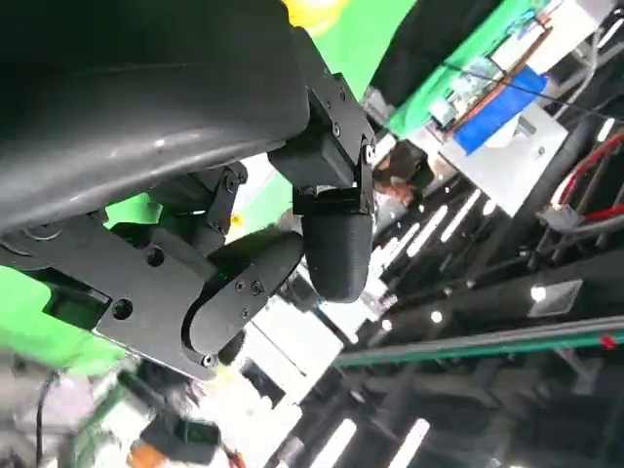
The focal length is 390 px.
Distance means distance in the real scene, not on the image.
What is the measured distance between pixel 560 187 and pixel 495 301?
6.858 feet

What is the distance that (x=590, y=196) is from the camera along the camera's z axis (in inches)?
197.46

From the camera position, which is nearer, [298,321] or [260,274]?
[260,274]

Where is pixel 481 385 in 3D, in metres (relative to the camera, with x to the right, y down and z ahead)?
(1.651, 1.521, 3.846)

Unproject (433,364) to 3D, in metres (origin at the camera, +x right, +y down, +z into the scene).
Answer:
(1.398, 1.559, 4.617)

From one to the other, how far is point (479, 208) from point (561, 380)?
3554 millimetres

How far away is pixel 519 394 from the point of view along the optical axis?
3451mm

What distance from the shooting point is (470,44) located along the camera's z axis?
797 mm

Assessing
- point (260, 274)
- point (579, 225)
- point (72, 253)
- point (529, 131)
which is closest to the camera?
point (72, 253)

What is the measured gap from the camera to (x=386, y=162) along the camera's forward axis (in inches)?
124.82

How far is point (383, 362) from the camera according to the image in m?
5.399

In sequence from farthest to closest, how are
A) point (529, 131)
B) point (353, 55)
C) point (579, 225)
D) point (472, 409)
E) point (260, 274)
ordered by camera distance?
point (579, 225)
point (472, 409)
point (529, 131)
point (353, 55)
point (260, 274)

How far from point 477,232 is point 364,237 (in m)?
6.505

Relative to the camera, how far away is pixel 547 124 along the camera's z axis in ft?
5.010

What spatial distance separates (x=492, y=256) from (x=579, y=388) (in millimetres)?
2532

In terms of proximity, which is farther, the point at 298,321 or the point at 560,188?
the point at 560,188

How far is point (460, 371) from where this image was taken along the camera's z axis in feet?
13.774

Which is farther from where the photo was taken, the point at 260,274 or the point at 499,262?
the point at 499,262

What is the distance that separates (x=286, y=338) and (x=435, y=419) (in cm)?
178.7

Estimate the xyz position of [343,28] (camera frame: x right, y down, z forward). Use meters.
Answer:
(0.025, -0.198, 0.364)

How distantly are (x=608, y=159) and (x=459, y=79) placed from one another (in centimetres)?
564.4

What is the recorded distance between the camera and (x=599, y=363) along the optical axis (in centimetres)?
308.6

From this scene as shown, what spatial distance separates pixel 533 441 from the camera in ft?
9.995
